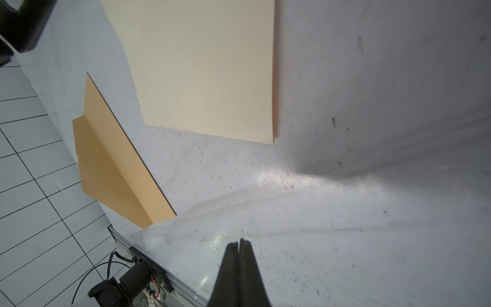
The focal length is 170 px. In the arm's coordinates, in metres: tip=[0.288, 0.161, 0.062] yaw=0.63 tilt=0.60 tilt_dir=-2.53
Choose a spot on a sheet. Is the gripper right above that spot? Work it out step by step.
Sheet: pixel (206, 66)
Spot straight below the gripper: (277, 200)
Error right in the picture ≈ -0.061 m
Error up in the picture ≈ 0.085 m
Picture right, in the arm's axes = (cos(yaw), sin(yaw)) = (cos(0.63), sin(0.63)) = (0.808, 0.589)
Picture up, in the arm's axes = (-sin(yaw), cos(yaw)) = (-0.589, 0.808)
Move = error right × picture right + error up × picture up = -0.061 × (0.808, 0.589) + 0.085 × (-0.589, 0.808) = (-0.099, 0.033) m
Goal = tip + move = (0.288, 0.161) + (-0.099, 0.033) = (0.189, 0.194) m
Distance to move = √((-0.099)² + 0.033²) = 0.104 m
Lined up (within 0.02 m)? 0.104 ≥ 0.02, so no
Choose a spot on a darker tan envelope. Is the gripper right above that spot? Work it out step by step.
Darker tan envelope: pixel (112, 170)
Spot straight below the gripper: (277, 200)
Error right in the picture ≈ -0.310 m
Error up in the picture ≈ -0.079 m (measured in the arm's xy plane; from this camera angle, the point appears above the landing spot)
Picture right, in the arm's axes = (cos(yaw), sin(yaw)) = (cos(0.63), sin(0.63)) = (0.808, 0.589)
Picture up, in the arm's axes = (-sin(yaw), cos(yaw)) = (-0.589, 0.808)
Move = error right × picture right + error up × picture up = -0.310 × (0.808, 0.589) + (-0.079) × (-0.589, 0.808) = (-0.204, -0.246) m
Goal = tip + move = (0.288, 0.161) + (-0.204, -0.246) = (0.084, -0.085) m
Distance to move = √((-0.204)² + (-0.246)²) = 0.320 m
Lined up (within 0.02 m)? 0.320 ≥ 0.02, so no
